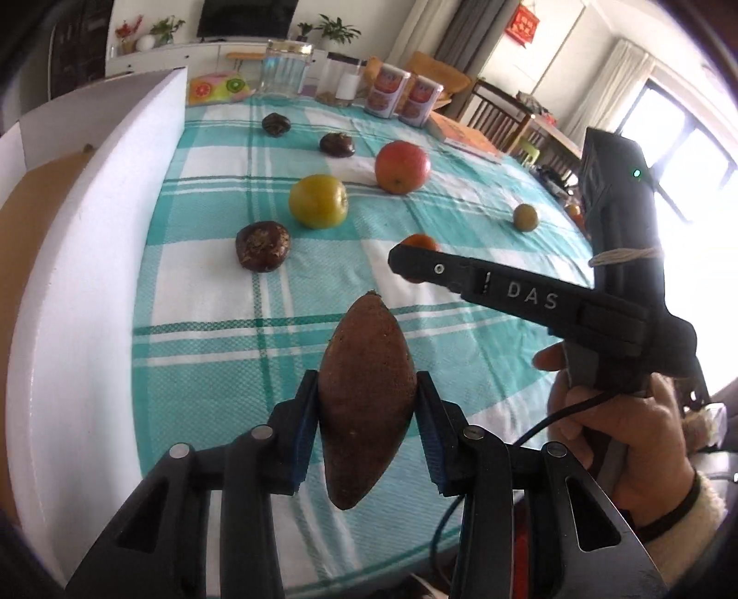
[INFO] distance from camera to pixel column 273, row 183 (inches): 10.6
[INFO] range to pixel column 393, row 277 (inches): 9.7
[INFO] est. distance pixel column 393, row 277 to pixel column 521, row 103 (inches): 86.3
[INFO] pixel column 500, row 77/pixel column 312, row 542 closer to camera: pixel column 312, row 542
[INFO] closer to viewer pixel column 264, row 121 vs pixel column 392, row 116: pixel column 264, row 121
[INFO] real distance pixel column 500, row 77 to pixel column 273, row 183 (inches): 109.7
